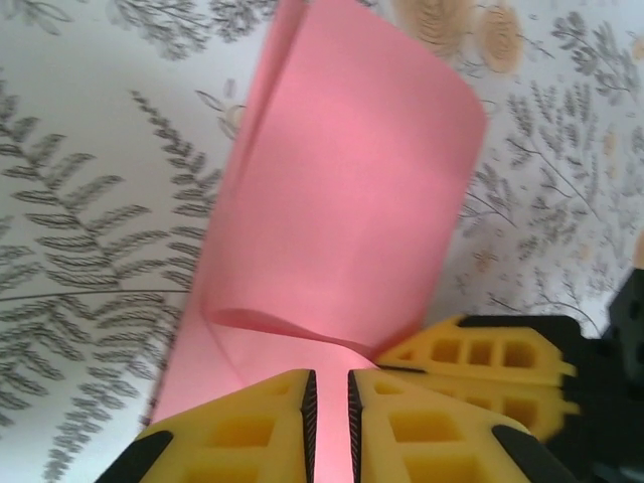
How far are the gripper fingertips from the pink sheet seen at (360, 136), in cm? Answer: 8.3 cm
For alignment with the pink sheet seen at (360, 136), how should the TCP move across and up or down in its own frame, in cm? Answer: 1.0 cm to the right and 4.6 cm up
